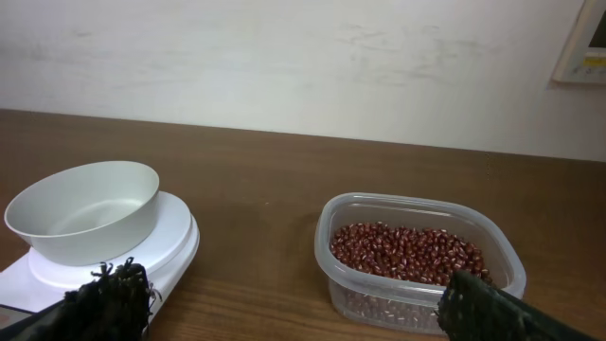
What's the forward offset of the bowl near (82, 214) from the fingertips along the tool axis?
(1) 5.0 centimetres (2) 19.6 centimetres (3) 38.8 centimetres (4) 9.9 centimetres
(2) 19.6 centimetres
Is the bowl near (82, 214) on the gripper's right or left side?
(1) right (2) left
(2) left
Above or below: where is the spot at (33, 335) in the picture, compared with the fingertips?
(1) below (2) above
(1) below
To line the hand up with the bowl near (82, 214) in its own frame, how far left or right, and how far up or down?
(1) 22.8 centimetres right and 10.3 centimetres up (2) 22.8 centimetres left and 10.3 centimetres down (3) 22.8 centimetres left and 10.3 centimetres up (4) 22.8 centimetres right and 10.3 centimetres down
(2) 22.8 centimetres left and 10.3 centimetres down
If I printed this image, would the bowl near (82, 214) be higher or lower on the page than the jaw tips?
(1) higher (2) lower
(1) higher
